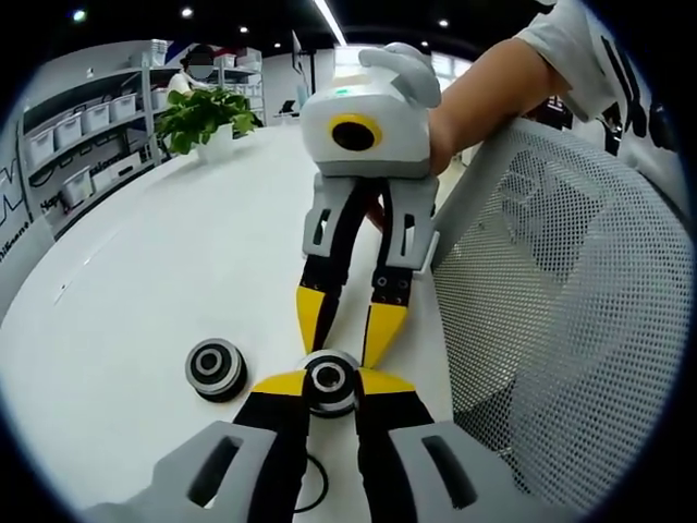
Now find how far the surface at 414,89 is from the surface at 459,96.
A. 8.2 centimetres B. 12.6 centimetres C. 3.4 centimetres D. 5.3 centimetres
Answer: B
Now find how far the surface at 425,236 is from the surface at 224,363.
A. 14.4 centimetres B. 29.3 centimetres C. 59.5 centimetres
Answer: A
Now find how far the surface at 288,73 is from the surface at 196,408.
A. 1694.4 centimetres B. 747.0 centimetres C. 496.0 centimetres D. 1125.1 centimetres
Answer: C
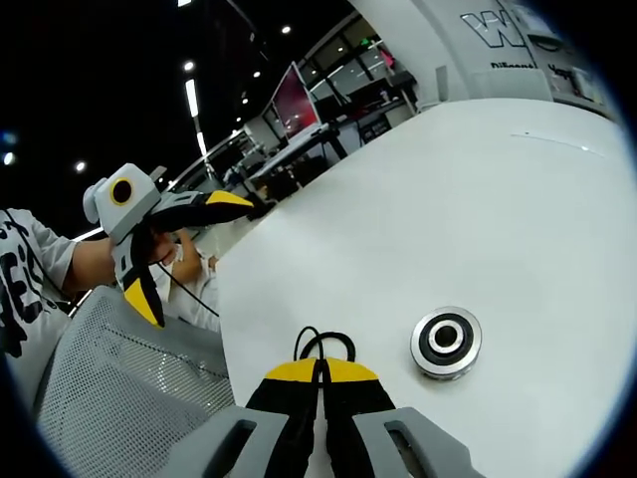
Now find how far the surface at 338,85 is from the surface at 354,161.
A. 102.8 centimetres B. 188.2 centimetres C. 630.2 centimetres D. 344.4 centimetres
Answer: D
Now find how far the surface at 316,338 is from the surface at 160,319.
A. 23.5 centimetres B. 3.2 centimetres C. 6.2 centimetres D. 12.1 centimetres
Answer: D
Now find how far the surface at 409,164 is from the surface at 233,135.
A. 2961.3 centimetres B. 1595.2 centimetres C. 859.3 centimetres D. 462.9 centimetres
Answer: D
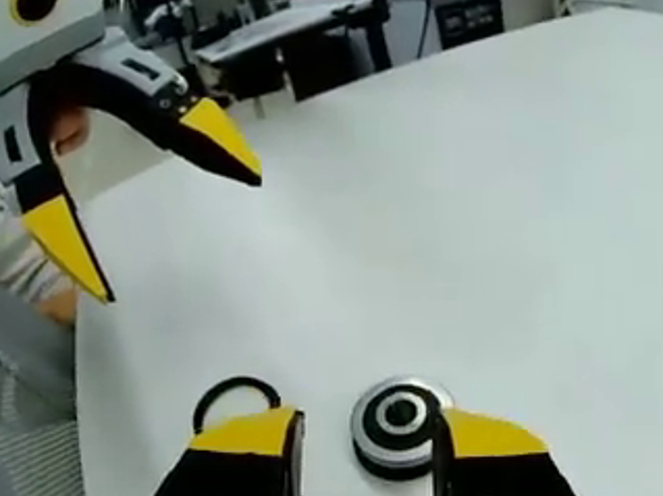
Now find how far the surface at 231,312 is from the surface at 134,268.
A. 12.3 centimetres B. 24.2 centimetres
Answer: A
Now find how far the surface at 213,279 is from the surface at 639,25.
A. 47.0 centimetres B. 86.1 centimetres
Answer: B
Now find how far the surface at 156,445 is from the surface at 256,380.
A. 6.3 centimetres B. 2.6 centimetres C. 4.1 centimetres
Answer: A
